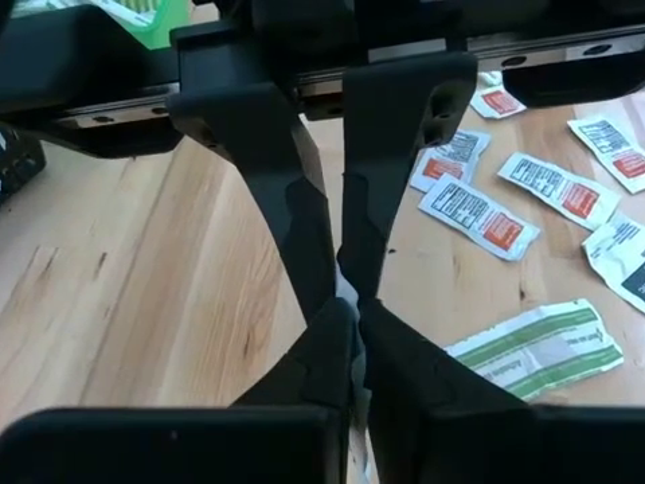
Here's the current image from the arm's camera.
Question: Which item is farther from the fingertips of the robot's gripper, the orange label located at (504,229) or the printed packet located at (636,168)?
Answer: printed packet

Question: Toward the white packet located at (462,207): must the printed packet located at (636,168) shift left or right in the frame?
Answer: left

